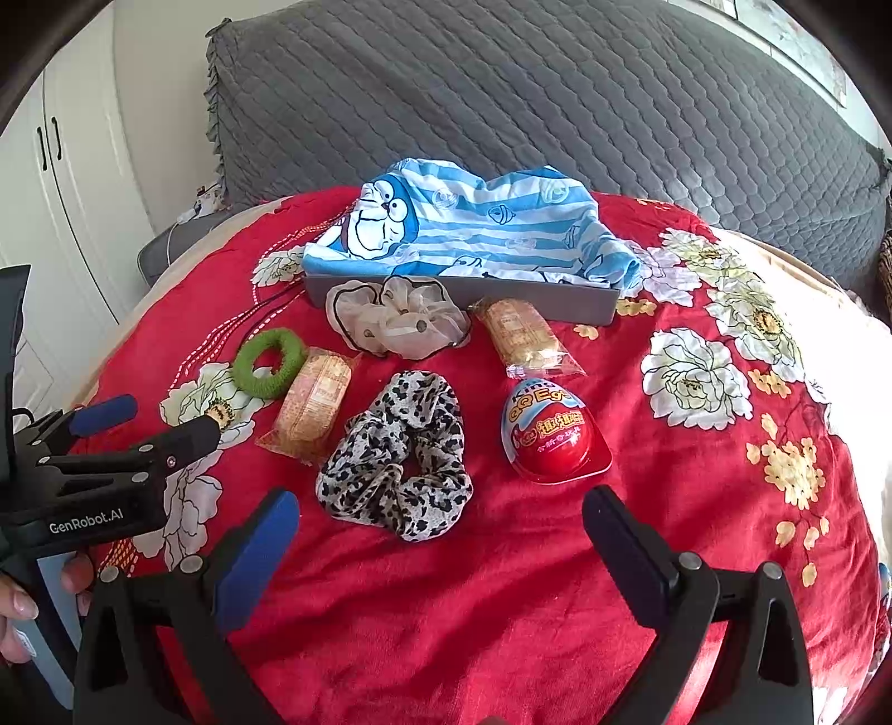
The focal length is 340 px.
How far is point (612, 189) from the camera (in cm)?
55.8
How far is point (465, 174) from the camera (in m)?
0.403
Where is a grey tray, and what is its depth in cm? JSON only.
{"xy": [578, 305], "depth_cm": 26.9}
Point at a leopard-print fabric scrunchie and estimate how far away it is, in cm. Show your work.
Location: (399, 455)
Opposite edges: (371, 526), (451, 386)
Size in the image = sqrt((451 - 371)**2 + (526 - 386)**2) = 161 px
True size ~ 9.4 cm
Distance from the camera = focal length * true size / size in the image = 340 * 9.4 / 161 = 19.9 cm
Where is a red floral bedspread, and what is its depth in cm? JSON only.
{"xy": [697, 474], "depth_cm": 16.4}
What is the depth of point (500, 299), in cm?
28.1
